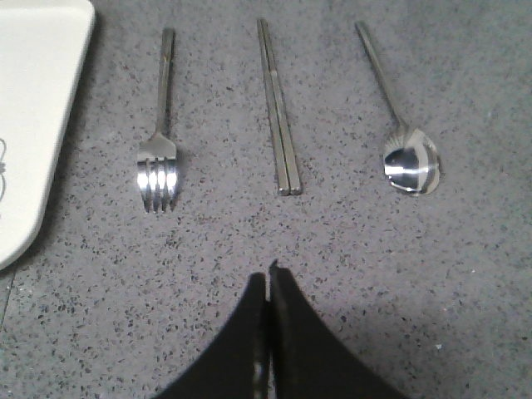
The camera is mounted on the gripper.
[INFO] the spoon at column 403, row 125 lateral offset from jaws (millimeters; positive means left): -93
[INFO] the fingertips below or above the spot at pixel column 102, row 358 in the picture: above
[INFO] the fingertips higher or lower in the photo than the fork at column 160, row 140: lower
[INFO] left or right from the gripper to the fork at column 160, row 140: left
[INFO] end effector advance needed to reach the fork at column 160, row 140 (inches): 6.2
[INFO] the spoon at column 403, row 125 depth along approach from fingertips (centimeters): 18.5
